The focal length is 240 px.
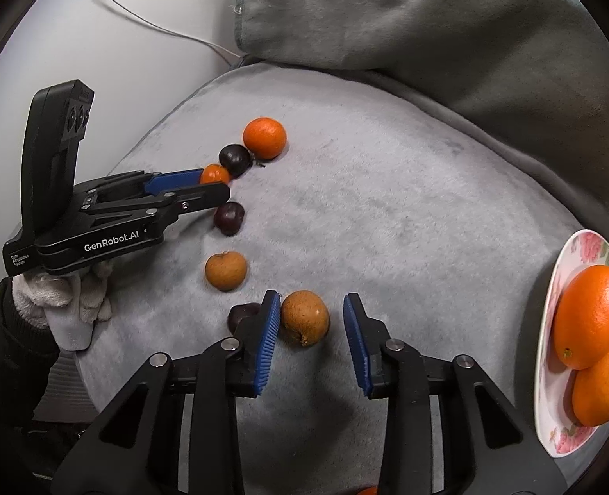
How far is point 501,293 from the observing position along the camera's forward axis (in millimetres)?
118

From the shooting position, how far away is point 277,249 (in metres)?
0.16

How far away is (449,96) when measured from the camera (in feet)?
0.58

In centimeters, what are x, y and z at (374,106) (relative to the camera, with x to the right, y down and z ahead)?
(6.9, -13.9, 20.0)

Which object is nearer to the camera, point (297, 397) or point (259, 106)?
point (297, 397)

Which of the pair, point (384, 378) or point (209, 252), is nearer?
point (384, 378)

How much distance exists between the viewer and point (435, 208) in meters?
0.15

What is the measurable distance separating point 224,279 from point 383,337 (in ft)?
0.32

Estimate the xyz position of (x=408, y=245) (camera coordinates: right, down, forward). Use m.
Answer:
(0.067, -0.001, 0.145)

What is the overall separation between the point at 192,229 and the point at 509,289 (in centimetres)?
24.0

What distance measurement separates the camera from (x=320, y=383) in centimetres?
12.0

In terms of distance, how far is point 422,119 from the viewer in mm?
186

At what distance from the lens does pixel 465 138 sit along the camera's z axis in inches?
6.76

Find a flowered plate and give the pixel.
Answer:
(561, 265)

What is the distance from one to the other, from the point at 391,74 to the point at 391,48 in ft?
0.14

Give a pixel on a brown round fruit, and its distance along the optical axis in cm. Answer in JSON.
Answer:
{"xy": [304, 318], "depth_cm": 11.8}

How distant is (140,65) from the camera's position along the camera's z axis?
190 millimetres

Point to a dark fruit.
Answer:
(243, 314)

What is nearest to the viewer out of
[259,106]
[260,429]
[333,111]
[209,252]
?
[260,429]

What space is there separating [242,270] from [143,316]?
9.6 cm
